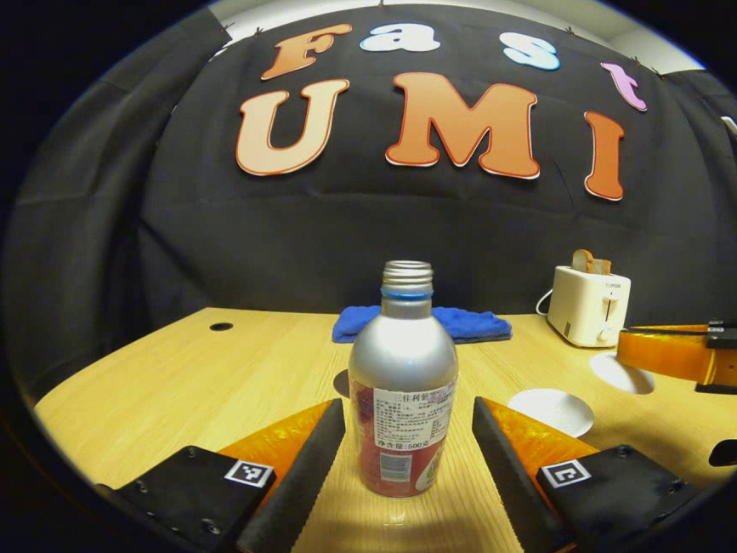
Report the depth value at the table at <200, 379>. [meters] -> Estimated at 0.321 meters.
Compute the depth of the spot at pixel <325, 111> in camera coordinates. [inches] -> Looks like 21.5 inches.
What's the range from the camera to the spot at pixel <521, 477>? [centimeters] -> I'd say 5.6 centimeters.
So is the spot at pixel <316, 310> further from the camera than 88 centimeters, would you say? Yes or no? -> No
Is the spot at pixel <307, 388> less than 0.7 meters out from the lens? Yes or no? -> Yes
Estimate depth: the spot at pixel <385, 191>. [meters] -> It's roughly 0.584 meters from the lens.
